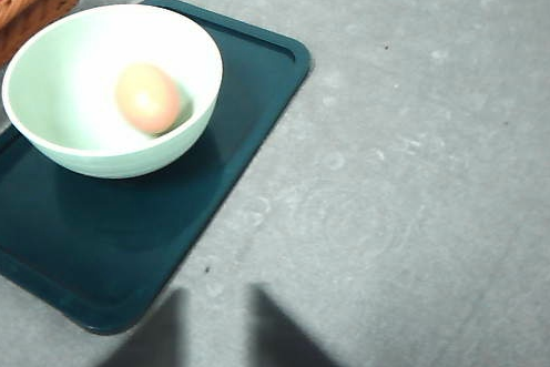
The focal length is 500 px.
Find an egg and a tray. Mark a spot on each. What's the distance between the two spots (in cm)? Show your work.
Egg: at (145, 93), depth ≈ 32.7 cm
Tray: at (93, 244), depth ≈ 30.6 cm
Offset in the image plane ≈ 10.0 cm
Depth offset = 32.7 − 30.6 = 2.1 cm
Straight-line distance = √(offset in the image plane² + depth offset²) = √(10.0² + 2.1²) = 10.2 cm
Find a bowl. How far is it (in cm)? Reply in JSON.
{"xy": [62, 77], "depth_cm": 34.3}
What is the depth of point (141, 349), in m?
0.091
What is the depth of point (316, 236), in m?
0.310
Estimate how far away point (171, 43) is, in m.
0.342
